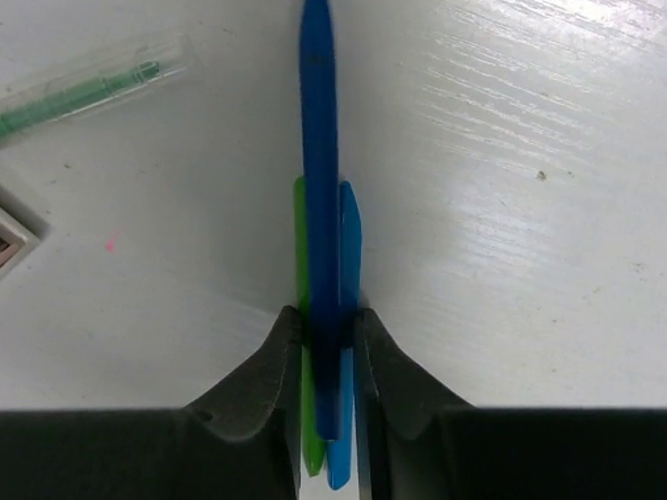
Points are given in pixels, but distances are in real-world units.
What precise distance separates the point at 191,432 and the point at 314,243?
91 mm

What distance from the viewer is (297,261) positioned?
0.138 metres

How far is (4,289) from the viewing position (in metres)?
0.152

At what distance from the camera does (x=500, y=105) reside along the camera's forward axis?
0.113m

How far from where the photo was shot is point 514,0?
0.333ft

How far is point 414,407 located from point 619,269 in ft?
0.282

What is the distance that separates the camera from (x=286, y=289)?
0.144 m

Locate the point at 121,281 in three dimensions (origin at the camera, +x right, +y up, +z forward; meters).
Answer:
(-0.060, -0.009, 0.147)

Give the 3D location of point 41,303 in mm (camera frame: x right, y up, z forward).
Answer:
(-87, -16, 153)

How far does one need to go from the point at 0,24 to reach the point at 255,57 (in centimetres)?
5.6

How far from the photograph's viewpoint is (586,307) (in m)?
0.141

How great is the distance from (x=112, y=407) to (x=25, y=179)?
0.282ft

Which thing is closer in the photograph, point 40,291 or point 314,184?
point 314,184

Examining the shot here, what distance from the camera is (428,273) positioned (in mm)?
138

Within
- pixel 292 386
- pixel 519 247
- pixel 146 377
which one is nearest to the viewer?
pixel 292 386

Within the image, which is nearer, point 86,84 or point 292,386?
point 292,386

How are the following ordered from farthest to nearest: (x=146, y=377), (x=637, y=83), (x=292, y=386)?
(x=146, y=377)
(x=637, y=83)
(x=292, y=386)

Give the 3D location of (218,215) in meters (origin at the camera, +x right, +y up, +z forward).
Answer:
(-0.030, 0.009, 0.133)

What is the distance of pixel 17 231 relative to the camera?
131 millimetres

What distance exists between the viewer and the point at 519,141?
11.7 centimetres

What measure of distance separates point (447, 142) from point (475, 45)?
0.022m

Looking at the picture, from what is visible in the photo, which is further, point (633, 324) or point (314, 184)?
point (633, 324)

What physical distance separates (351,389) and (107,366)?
0.258 ft
